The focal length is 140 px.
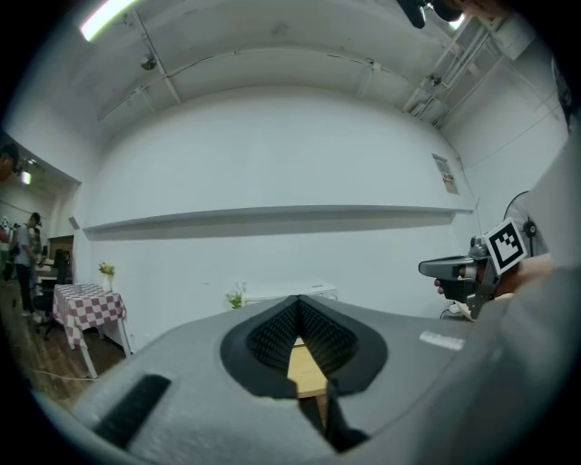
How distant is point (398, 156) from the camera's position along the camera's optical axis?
103.6 cm

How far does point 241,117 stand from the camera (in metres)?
1.003

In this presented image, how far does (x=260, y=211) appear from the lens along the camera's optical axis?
917 millimetres

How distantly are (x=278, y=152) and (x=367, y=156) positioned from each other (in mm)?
736

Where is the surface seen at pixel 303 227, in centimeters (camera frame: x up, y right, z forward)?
(2.4, 6.9, 100.4)

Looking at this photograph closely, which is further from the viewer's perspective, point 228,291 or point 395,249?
point 395,249

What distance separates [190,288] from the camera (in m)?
0.856

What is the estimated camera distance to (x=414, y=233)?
1.067 m

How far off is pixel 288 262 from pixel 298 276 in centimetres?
11.9

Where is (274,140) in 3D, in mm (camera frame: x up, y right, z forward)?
(713, -155, 959)

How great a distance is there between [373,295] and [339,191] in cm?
85.4

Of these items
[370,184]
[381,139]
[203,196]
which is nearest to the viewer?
[203,196]

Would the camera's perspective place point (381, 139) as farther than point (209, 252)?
Yes

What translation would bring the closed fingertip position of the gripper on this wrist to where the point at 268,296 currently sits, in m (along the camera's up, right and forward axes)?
(-0.225, -0.118, 0.430)

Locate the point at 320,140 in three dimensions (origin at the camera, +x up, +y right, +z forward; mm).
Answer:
(738, 216, 988)

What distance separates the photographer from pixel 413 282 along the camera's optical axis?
38.48 inches

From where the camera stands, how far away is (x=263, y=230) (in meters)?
0.979

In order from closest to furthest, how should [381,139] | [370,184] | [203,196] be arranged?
[203,196], [370,184], [381,139]

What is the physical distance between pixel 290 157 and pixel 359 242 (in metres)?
0.834

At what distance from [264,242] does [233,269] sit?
0.294 meters

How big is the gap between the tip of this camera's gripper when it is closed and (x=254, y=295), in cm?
52.7

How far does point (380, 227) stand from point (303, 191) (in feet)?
2.393

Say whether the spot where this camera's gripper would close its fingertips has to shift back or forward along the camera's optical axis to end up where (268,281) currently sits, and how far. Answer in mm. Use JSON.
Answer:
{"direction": "forward", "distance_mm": 803}

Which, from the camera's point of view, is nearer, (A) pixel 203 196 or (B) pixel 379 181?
(A) pixel 203 196

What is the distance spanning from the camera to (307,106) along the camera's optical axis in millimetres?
1080

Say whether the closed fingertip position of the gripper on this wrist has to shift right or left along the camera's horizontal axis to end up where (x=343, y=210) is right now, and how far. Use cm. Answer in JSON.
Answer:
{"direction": "right", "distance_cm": 36.5}

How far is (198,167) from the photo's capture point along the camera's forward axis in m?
0.879
